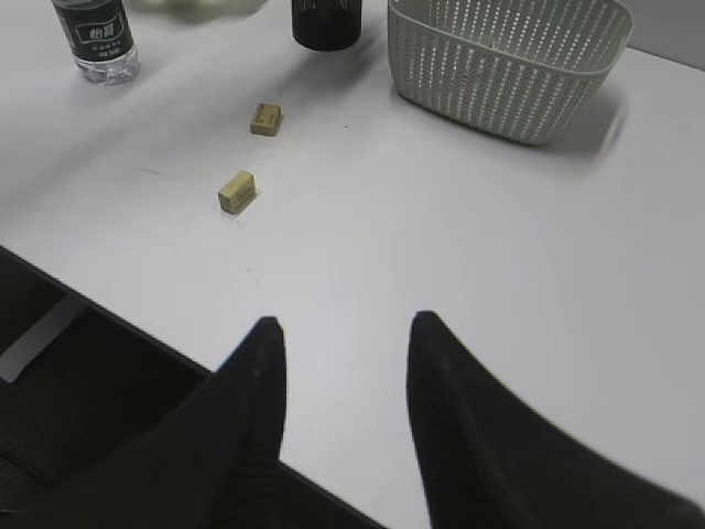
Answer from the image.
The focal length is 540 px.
Can you tell if the basket at [507, 66] is more than 710 mm away from the camera? no
Checking: how far is pixel [587, 313] from my camera right now in mm? Reply in plain English. 395 mm, roughly.
What is the distance between pixel [521, 119] and the bottle at [97, 38], measured point to point in mm? Reply in plain English. Roughly 395 mm.
In this picture, how far from the camera is the bottle at [97, 38] in mm? Reply in plain English. About 504 mm from the camera.
Looking at this photo, what's the depth of the pen holder at [327, 24] in mm? Reply in plain English. 574 mm from the camera.
distance camera pixel [259, 69]
In mm, please. Reply in plain English. Around 568 mm.
Need the farther of pixel [521, 119] and pixel [420, 343] from the camera. Reply in plain English. Pixel [521, 119] is more distant.
